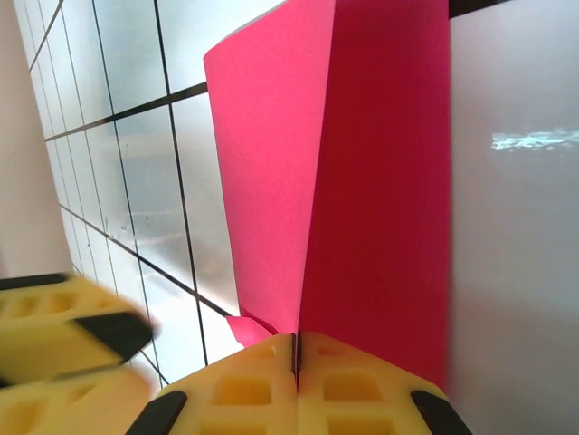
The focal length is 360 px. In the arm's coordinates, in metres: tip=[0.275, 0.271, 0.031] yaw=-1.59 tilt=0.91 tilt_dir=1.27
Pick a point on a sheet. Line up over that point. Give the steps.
Sheet: pixel (362, 181)
Spot straight below the gripper: (336, 334)
Error right in the image ≈ 0.007 m
Error up in the image ≈ 0.044 m
Image right, in the arm's axes = (cos(yaw), sin(yaw)) = (cos(-1.59), sin(-1.59)) = (-0.019, -1.000)
Image up, in the arm's axes = (-sin(yaw), cos(yaw)) = (1.000, -0.019)
Move = error right × image right + error up × image up = 0.007 × (-0.019, -1.000) + 0.044 × (1.000, -0.019) = (0.044, -0.008) m
Target = tip + move = (0.275, 0.271) + (0.044, -0.008) = (0.319, 0.263) m
Distance to move = √(0.044² + (-0.008)²) = 0.045 m
Lined up to begin with (within 0.02 m)? 0.045 ≥ 0.02, so no
